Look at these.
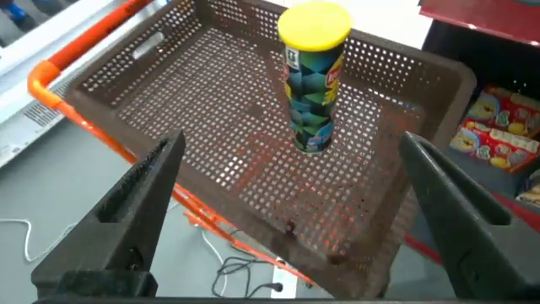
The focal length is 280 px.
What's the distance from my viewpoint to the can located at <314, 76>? 26.4 centimeters
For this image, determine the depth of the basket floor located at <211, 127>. 44.9 centimeters
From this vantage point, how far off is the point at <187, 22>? 53.4 centimeters
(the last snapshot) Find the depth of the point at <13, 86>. 110.0 centimeters
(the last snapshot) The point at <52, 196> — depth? 119.8 centimeters
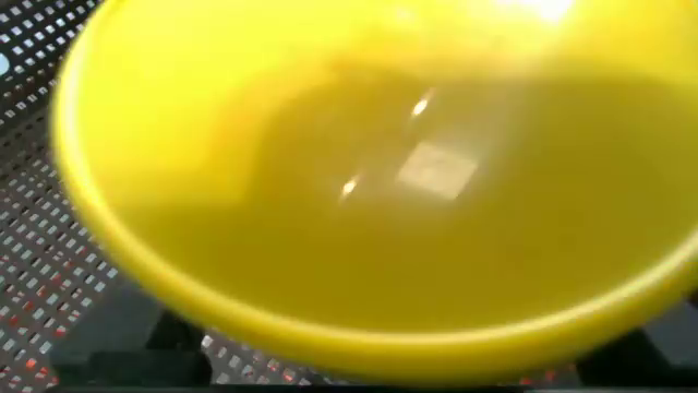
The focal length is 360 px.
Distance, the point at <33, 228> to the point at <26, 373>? 9.4 centimeters
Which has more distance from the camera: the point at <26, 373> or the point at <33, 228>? The point at <33, 228>
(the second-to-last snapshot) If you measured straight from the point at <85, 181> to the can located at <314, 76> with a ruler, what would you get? 129.1 centimeters
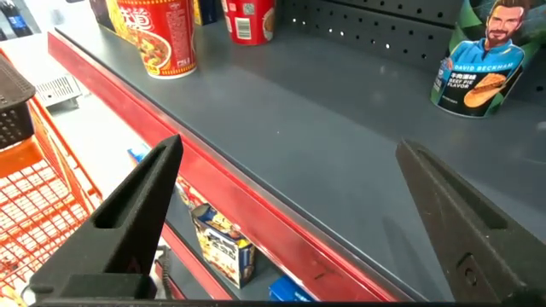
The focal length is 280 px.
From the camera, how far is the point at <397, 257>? 15.7 centimeters
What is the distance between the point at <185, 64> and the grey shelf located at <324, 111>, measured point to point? 16.4 centimeters
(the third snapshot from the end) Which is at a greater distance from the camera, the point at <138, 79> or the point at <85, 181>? The point at <85, 181>
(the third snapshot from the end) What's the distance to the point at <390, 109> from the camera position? 42.7 centimeters
